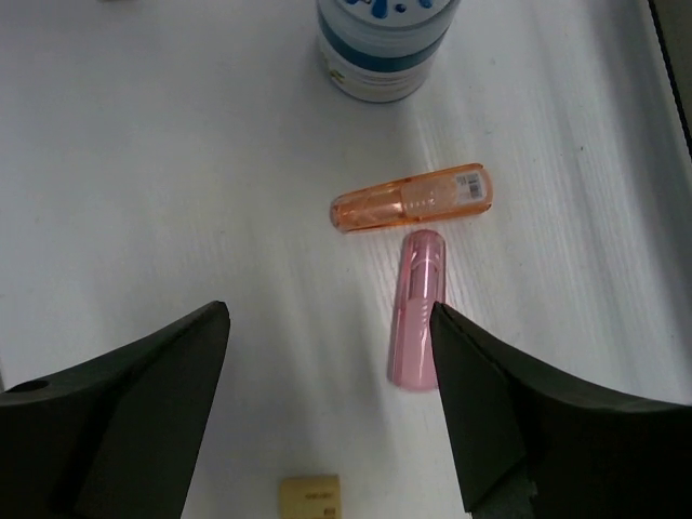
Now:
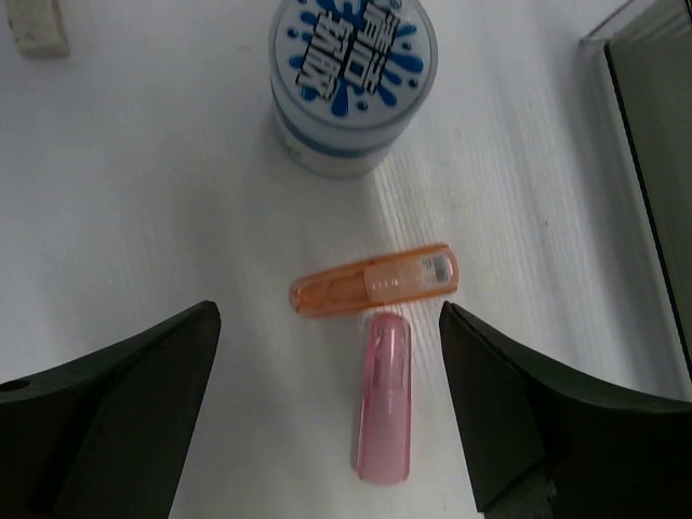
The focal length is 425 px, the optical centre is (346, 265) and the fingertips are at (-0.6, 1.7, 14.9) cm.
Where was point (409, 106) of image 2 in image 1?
[444, 7]
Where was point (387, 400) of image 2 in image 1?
[422, 312]
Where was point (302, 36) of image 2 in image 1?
out of view
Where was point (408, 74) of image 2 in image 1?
out of view
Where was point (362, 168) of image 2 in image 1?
[400, 89]
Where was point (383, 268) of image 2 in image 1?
[419, 186]
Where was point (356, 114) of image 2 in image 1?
[394, 15]
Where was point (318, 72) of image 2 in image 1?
out of view
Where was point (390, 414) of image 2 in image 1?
[425, 325]
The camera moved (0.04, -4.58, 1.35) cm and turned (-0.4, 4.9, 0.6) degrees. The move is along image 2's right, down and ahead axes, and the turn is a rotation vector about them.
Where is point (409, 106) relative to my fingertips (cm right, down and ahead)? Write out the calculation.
Match in image 1: (444, 7)
Lens distortion: small
Corrected for the turn = (444, 7) rotated by (0.4, -4.9, -0.6) degrees = (404, 6)
Disparity in y = 6 - 106 = -100 px
Pixels from centre = 6 - 265 = -259 px
Depth = (focal length · move down - pixels from centre · move ahead) / disparity = (425 · (-4.58) - (-259) · 1.35) / (-100) = (-1946.5 - (-349.65)) / (-100) = -1596.85 / (-100) = 16.0 cm
Right of the camera = (x - centre x) · depth / focal length = (409 - 346) · 16.0 / 425 = 2.4 cm
Down from the camera = (y - centre y) · depth / focal length = (106 - 265) · 16.0 / 425 = -6.0 cm
From the fingertips = (right, down, depth) - fingertips = (2.4, -6.0, 16.0) - (-0.6, 1.7, 14.9) = (3.0, -7.7, 1.1) cm
Between the fingers? no
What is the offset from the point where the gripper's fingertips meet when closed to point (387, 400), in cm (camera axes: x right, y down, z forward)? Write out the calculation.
Match in image 1: (422, 312)
Lens distortion: small
Corrected for the turn = (422, 312) rotated by (0.4, -4.9, -0.6) degrees = (385, 308)
Disparity in y = 308 - 400 = -92 px
Pixels from centre = 308 - 265 = 43 px
Depth = (focal length · move down - pixels from centre · move ahead) / disparity = (425 · (-4.58) - 43 · 1.35) / (-92) = (-1946.5 - 58.05) / (-92) = -2004.55 / (-92) = 21.8 cm
Right of the camera = (x - centre x) · depth / focal length = (387 - 346) · 21.8 / 425 = 2.1 cm
Down from the camera = (y - centre y) · depth / focal length = (400 - 265) · 21.8 / 425 = 6.9 cm
From the fingertips = (right, down, depth) - fingertips = (2.1, 6.9, 21.8) - (-0.6, 1.7, 14.9) = (2.7, 5.2, 6.9) cm
Between the fingers? no
